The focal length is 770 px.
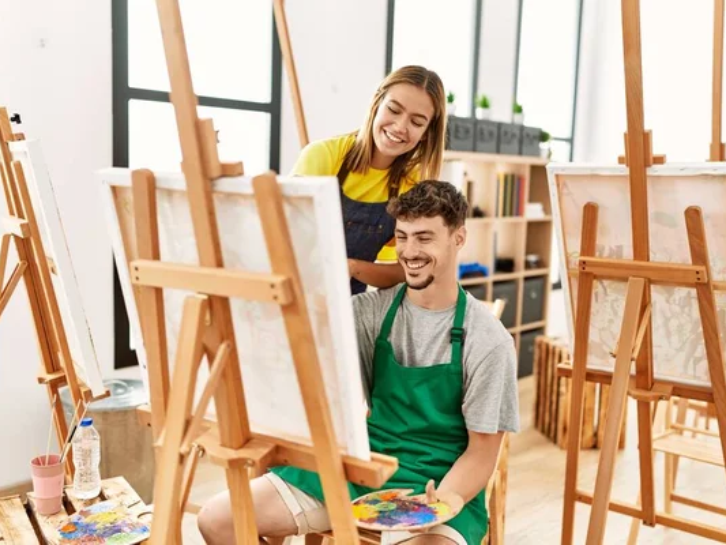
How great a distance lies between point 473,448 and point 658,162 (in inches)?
30.7

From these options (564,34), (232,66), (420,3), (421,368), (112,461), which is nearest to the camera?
(421,368)

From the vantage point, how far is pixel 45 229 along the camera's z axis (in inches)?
71.7

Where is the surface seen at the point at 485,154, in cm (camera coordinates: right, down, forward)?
(69, -66, 435)

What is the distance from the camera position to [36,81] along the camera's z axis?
8.84 ft

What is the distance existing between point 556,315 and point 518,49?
1.94 meters

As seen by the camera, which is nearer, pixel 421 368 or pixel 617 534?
pixel 421 368

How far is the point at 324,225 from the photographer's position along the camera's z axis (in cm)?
112

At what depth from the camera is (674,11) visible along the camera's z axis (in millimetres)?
5479

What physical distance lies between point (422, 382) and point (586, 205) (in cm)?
61

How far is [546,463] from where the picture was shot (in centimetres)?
350

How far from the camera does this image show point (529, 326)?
4842 millimetres

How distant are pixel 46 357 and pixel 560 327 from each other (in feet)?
14.5

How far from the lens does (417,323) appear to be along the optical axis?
179cm

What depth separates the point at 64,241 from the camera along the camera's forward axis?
179 centimetres

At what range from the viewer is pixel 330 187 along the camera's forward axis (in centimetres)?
110

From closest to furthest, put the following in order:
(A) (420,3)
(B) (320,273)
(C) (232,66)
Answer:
(B) (320,273) → (C) (232,66) → (A) (420,3)

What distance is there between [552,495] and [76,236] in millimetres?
2143

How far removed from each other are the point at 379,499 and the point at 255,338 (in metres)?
0.44

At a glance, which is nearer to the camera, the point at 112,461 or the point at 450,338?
the point at 450,338

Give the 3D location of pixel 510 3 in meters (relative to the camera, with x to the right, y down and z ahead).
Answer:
(0.97, -1.77, 5.08)

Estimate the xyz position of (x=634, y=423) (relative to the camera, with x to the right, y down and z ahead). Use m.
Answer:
(1.45, 0.80, 4.13)
